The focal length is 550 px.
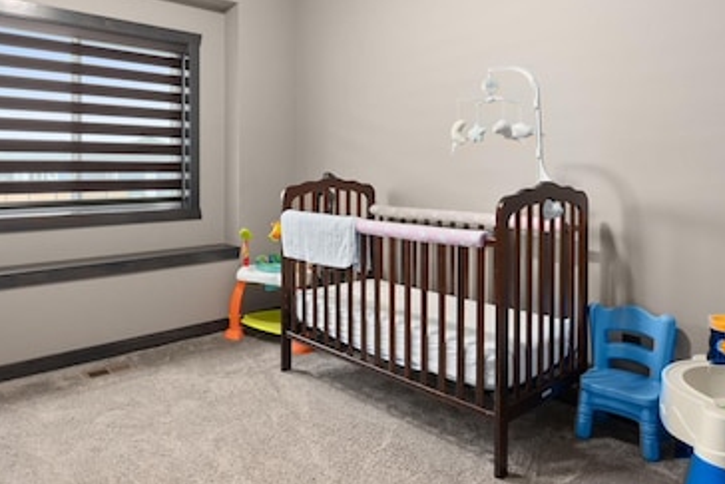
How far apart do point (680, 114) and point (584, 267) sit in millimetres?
678

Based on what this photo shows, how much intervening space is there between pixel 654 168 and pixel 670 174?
2.3 inches

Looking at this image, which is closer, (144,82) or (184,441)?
(184,441)

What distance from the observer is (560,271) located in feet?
7.39

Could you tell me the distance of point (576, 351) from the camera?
2.41 m

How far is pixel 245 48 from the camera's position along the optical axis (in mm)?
3322

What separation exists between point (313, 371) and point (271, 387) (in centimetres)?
28

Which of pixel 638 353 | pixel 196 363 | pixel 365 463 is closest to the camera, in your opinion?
pixel 365 463

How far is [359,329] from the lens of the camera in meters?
2.43

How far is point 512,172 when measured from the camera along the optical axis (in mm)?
2679

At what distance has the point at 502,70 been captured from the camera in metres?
2.55

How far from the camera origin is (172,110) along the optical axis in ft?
10.6

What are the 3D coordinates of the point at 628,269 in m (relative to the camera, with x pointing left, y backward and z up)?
(-1.05, -2.44, -0.09)

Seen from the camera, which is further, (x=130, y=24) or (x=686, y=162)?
(x=130, y=24)

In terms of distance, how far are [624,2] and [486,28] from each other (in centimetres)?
60

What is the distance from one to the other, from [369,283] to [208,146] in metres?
1.39

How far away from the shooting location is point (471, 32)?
2.74 m

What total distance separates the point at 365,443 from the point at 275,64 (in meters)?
2.42

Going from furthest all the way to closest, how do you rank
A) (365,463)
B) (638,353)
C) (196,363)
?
(196,363) → (638,353) → (365,463)

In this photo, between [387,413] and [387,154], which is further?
[387,154]

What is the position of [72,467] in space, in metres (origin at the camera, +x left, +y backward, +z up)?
(1.00, -1.85, -0.77)

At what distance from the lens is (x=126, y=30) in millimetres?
2864

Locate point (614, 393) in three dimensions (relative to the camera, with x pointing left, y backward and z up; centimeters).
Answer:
(-88, -223, -53)
